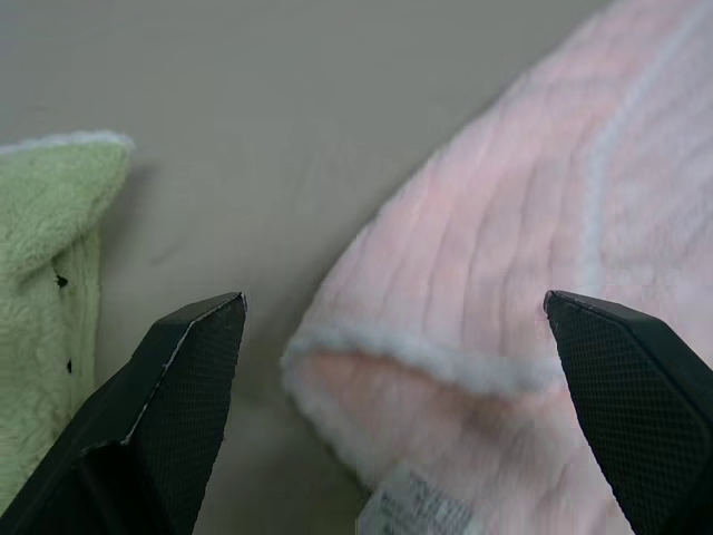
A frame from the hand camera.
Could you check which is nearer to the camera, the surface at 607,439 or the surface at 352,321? the surface at 607,439
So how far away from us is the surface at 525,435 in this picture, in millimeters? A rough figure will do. 124mm
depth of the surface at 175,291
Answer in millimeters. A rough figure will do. 164mm
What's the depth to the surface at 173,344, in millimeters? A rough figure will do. 71mm
